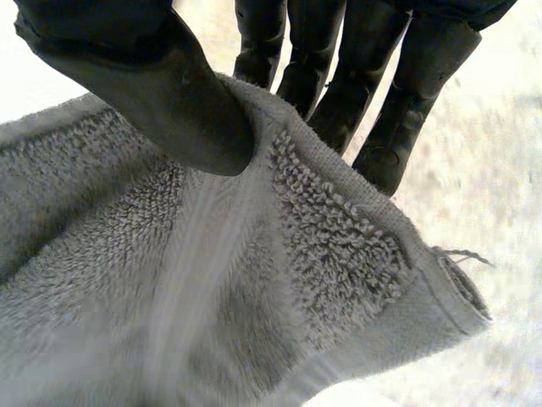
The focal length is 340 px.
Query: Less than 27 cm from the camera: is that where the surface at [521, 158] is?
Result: No
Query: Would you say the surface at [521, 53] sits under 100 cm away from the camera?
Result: Yes
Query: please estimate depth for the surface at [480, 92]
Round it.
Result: 55 cm
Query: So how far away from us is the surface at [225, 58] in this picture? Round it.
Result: 81 cm
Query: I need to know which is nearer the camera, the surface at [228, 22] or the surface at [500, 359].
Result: The surface at [500, 359]
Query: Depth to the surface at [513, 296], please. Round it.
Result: 52 cm
